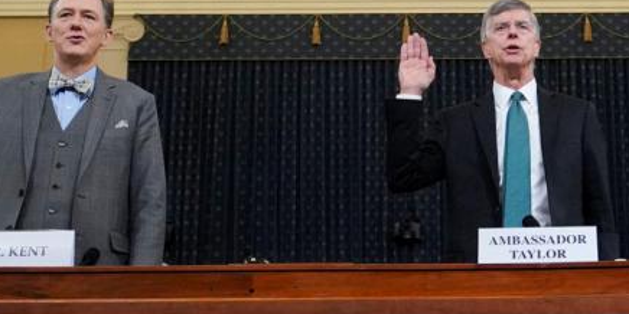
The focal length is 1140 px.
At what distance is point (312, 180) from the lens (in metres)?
7.57

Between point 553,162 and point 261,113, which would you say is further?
point 261,113

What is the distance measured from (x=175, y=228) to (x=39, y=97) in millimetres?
5036

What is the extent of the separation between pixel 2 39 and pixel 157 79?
3.66 ft

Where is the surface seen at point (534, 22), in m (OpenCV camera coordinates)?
(0.50, -0.31, 2.59)

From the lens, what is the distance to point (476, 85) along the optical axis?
767 cm

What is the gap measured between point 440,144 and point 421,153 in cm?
8

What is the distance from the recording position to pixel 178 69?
25.5 feet

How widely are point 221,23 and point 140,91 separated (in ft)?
17.2

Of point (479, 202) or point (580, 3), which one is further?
point (580, 3)

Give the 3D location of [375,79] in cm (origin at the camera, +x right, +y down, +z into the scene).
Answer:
(41, -52, 772)

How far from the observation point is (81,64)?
2557mm

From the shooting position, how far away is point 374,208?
24.6ft

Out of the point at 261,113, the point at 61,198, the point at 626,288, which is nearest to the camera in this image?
the point at 626,288

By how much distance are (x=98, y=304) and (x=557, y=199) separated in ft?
3.67

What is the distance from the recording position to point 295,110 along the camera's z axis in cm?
772

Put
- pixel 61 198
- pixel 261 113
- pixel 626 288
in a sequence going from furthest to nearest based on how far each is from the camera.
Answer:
pixel 261 113 > pixel 61 198 > pixel 626 288

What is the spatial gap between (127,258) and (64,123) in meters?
0.35

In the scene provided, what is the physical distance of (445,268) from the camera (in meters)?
1.73

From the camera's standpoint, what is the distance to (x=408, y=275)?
1.73 meters

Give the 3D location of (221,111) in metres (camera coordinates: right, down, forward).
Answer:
(-0.63, -0.31, 7.72)

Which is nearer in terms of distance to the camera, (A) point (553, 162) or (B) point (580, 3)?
(A) point (553, 162)

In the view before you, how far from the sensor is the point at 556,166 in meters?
2.42
